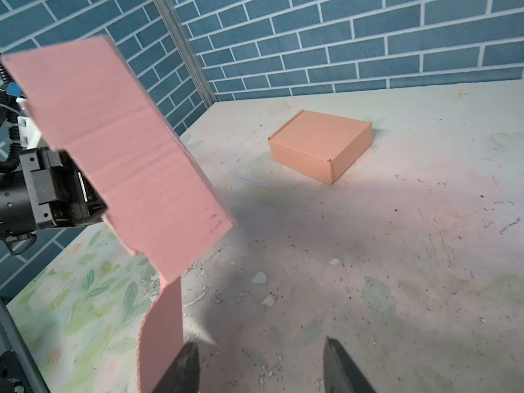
the held panel at x=115, y=147 grasp width: 4.1 cm
depth at the held panel at x=115, y=147: 11.1 cm
